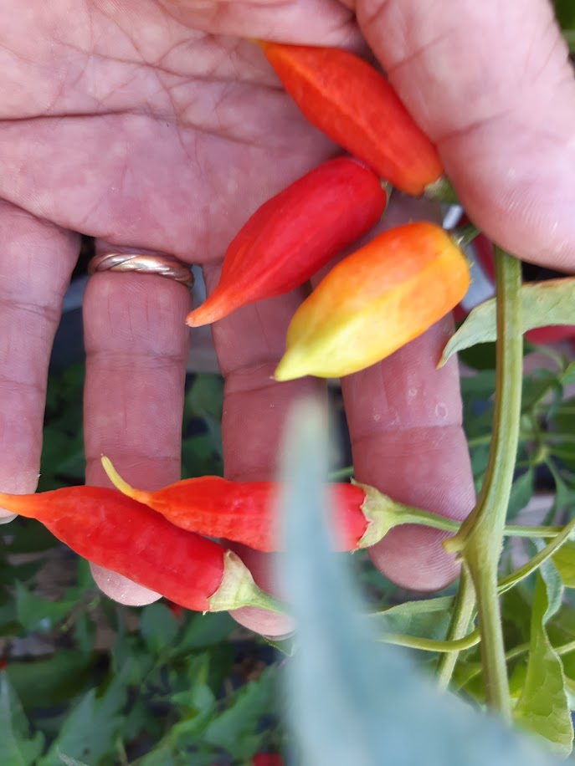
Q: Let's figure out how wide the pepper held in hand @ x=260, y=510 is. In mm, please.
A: 11 millimetres
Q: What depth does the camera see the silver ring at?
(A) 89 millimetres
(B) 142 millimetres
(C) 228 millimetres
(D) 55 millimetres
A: C
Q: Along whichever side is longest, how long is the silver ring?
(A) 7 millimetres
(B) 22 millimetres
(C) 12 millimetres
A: B
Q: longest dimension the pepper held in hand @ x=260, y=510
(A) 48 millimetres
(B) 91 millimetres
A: A
